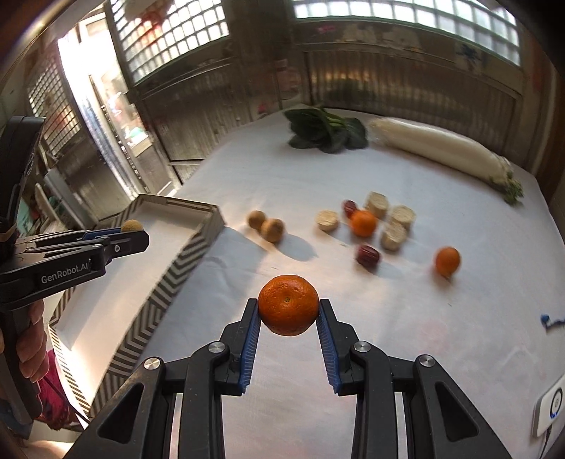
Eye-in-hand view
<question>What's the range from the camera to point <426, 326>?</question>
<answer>17.1 cm</answer>
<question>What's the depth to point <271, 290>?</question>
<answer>10.9 cm</answer>
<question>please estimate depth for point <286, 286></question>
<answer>10.9 cm</answer>
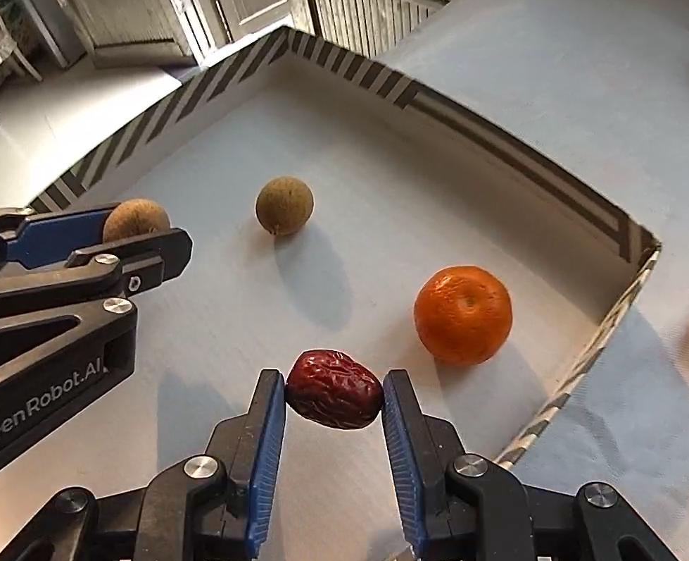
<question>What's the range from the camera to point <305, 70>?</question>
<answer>23.0 cm</answer>
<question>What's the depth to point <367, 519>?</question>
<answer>13.1 cm</answer>
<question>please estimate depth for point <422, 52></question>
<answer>25.2 cm</answer>
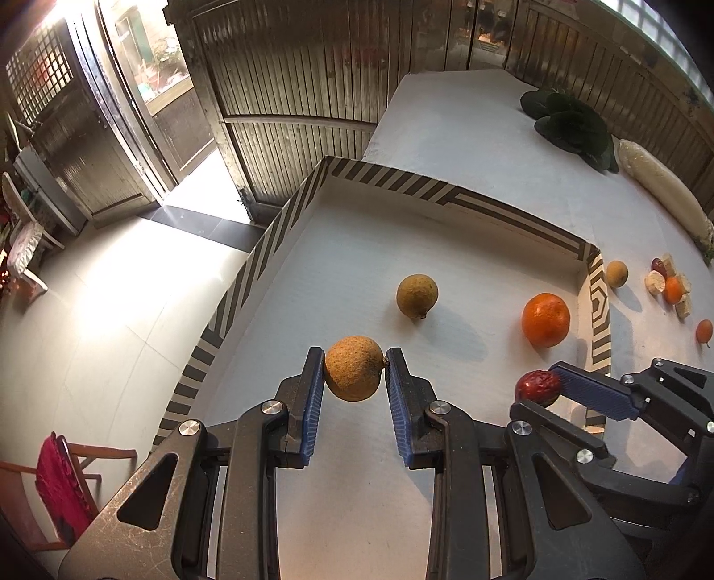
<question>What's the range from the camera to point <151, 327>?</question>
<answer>100.8 cm</answer>
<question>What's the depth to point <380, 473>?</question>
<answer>12.4 cm</answer>
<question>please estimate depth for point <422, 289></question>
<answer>14.8 cm</answer>
